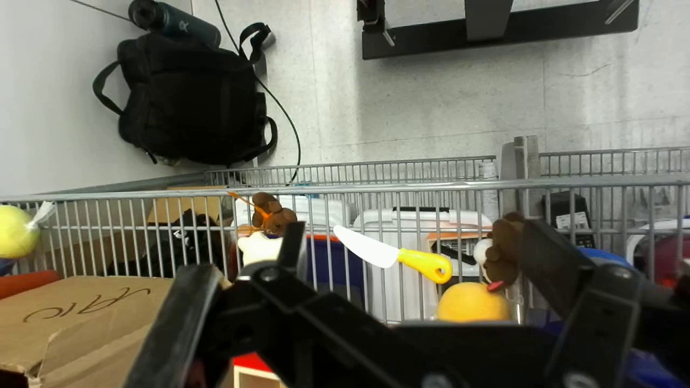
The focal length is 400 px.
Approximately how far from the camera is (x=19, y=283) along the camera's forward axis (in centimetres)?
52.9

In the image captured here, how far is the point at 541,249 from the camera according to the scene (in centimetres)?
14.9

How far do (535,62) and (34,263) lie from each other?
1.11m

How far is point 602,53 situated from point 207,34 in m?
1.05

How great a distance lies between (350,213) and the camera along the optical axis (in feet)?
2.96

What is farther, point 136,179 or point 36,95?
point 136,179

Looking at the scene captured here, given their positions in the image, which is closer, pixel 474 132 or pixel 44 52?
pixel 44 52

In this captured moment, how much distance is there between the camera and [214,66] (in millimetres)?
1008

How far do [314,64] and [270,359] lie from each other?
1142 millimetres

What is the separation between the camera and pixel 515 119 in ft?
3.38

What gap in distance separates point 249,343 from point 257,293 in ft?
0.05

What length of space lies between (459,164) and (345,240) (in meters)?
0.65

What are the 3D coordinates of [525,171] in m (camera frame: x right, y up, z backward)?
(0.393, 0.049, -0.859)

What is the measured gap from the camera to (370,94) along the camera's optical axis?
44.52 inches

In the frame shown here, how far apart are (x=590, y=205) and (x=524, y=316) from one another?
69.3 centimetres

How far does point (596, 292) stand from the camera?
0.11 metres

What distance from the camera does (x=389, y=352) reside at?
0.270 feet

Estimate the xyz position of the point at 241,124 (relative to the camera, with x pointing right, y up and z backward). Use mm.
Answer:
(-289, 197, -1117)

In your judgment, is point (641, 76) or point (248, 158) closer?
point (641, 76)

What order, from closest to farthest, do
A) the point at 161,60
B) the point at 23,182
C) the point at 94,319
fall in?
1. the point at 94,319
2. the point at 23,182
3. the point at 161,60

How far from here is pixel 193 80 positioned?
95.6cm

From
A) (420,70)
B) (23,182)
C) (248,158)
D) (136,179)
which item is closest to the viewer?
(23,182)

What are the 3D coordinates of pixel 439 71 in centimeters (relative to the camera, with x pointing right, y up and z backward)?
(25.8, 33.0, -107.1)
